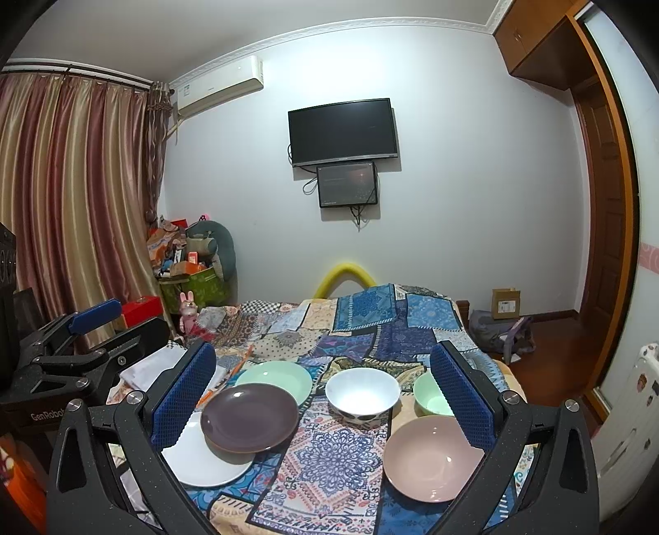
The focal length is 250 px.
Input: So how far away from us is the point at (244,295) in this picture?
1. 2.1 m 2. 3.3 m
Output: 1. 2.1 m
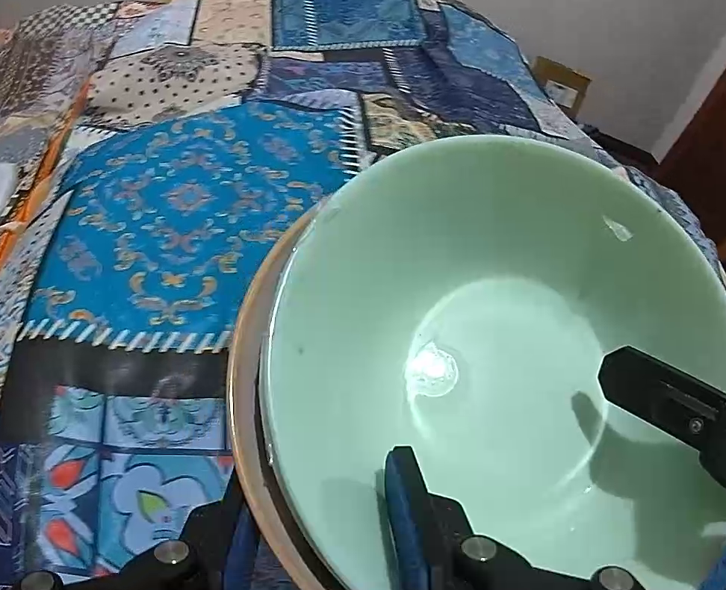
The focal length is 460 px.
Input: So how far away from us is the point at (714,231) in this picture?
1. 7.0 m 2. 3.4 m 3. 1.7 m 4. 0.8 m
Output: 3. 1.7 m
